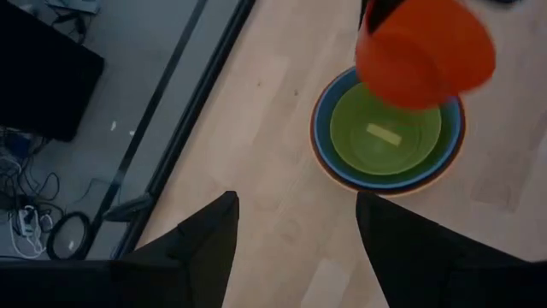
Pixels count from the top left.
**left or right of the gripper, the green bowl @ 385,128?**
Right

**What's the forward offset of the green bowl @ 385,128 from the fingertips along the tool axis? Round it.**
25 centimetres

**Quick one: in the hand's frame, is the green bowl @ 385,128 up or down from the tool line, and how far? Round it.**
3 centimetres down

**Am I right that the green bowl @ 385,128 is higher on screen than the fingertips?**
Yes

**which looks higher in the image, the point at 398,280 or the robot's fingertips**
The robot's fingertips

